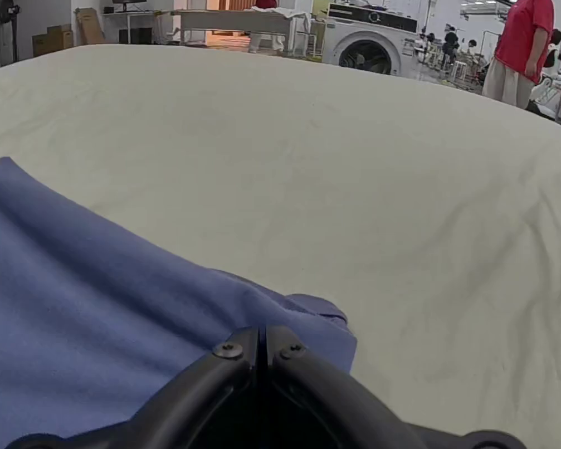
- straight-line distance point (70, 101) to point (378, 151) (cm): 43.8
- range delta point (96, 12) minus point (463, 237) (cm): 383.4
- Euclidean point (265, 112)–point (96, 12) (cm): 600.2
